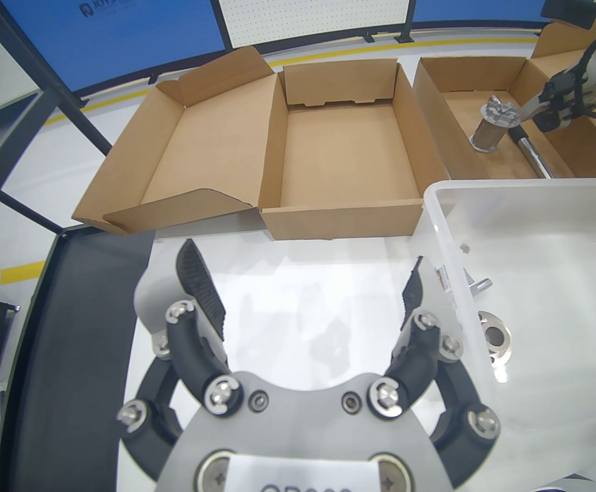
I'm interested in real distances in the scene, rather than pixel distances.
line length pixel x=394, y=16 to pixel x=497, y=260	114.8 cm.
depth of pixel x=442, y=347	8.1 cm.
pixel x=393, y=248 depth estimate	28.0 cm.
pixel x=394, y=16 depth (from camera)	84.4 cm.
depth reading for pixel x=497, y=260	26.0 cm.
pixel x=393, y=248–pixel x=118, y=128 distance	97.4 cm.
